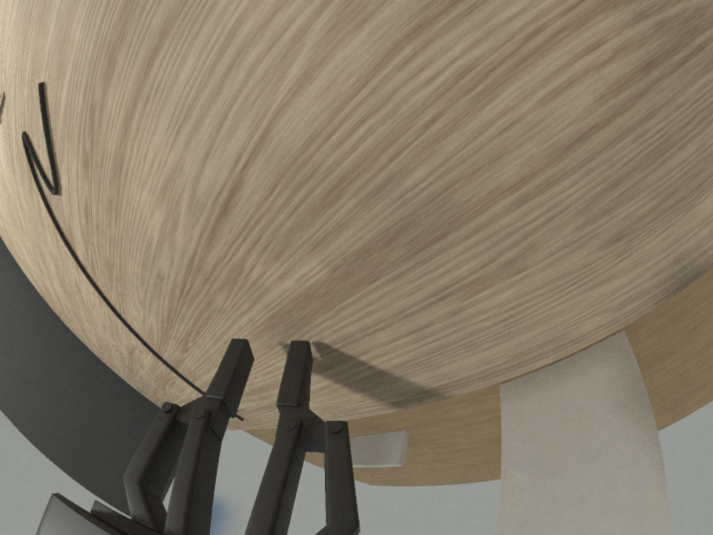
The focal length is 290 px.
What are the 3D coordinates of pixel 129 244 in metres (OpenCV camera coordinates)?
(-0.121, -0.012, 0.120)

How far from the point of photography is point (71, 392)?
352 millimetres

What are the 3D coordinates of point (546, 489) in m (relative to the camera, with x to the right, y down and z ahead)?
(0.857, 1.005, 0.819)

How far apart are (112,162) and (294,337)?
117mm

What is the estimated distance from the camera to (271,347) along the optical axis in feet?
0.46

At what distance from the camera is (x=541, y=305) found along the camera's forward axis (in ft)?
0.28

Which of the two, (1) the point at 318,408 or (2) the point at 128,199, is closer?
(2) the point at 128,199

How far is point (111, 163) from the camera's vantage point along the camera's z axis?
3.49 inches

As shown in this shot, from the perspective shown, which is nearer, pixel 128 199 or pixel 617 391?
pixel 128 199

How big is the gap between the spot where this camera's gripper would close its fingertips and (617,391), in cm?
155.0

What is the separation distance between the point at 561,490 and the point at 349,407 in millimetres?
1404

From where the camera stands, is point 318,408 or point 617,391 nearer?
point 318,408

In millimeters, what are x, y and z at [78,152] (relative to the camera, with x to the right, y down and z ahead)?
(-140, -58, 88)

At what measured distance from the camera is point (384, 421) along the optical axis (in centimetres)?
213.8

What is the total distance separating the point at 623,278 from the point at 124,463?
77.0 cm

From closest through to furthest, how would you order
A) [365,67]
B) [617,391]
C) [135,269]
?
[365,67] < [135,269] < [617,391]

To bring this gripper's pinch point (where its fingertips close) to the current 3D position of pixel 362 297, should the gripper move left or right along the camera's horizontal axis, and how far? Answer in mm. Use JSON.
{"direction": "right", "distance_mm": 41}

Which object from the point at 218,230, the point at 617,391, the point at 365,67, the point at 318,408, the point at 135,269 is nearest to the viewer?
the point at 365,67

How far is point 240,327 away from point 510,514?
60.54 inches

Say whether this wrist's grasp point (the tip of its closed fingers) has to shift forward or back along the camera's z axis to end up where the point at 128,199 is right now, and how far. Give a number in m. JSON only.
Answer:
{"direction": "back", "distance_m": 0.025}

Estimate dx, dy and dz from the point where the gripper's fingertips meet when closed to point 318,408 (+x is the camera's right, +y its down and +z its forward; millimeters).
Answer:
(13, 58, 55)

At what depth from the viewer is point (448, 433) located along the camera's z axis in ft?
6.84

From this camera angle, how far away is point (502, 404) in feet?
4.47

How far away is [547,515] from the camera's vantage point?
71.6 cm

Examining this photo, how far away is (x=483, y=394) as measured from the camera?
1.58m

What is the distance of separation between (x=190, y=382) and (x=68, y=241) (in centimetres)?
17.2

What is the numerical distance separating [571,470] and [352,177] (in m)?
1.51
